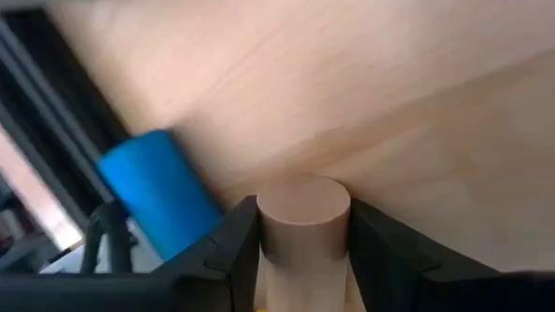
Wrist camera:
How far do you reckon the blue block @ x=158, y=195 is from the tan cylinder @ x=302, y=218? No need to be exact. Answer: 58 millimeters
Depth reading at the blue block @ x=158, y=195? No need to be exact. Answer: 113 millimeters
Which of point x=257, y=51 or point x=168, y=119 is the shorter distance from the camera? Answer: point x=257, y=51
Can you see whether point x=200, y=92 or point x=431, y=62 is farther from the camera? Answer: point x=200, y=92
